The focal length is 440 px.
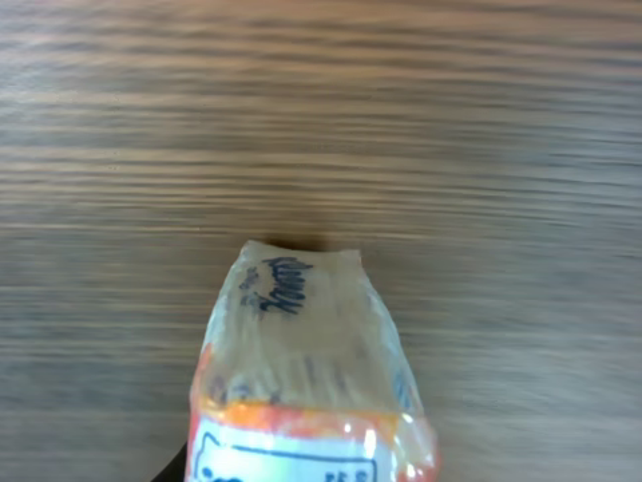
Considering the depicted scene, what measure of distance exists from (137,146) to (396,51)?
0.056 metres

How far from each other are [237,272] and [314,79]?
0.139 feet

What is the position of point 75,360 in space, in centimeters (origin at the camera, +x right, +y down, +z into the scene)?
(-5.9, 2.9, 10.0)

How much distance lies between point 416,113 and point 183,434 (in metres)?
0.095

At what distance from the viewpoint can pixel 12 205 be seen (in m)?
0.087

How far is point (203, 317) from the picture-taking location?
0.100 meters

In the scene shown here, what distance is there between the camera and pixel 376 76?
0.288ft

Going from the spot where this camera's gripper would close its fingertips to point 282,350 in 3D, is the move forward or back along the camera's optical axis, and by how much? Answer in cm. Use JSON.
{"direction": "back", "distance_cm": 2.4}

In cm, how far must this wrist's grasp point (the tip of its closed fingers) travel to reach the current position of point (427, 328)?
3.8

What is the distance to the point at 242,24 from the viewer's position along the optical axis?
8.2 cm

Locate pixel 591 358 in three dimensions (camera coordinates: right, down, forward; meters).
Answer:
(0.068, 0.029, 0.113)

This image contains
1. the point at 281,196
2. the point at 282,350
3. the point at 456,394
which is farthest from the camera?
the point at 456,394

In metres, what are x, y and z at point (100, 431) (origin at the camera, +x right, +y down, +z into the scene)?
(-0.056, 0.049, 0.106)

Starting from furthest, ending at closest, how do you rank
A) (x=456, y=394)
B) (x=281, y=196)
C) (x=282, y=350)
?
(x=456, y=394), (x=281, y=196), (x=282, y=350)

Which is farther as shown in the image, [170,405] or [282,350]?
[170,405]

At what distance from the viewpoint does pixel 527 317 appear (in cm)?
10.8

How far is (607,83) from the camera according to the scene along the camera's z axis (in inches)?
3.67

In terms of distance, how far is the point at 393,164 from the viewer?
0.307ft

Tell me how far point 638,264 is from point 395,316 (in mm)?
58

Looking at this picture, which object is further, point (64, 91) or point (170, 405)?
point (170, 405)

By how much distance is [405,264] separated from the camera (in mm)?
101

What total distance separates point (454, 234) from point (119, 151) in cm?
7.4

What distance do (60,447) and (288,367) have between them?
0.081 metres

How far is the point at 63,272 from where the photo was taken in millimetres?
93

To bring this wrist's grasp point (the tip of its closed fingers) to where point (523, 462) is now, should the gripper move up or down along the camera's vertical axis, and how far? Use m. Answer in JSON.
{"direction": "down", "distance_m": 0.026}

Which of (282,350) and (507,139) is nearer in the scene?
(282,350)

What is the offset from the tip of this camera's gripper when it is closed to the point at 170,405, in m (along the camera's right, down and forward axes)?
(-0.030, 0.006, 0.011)
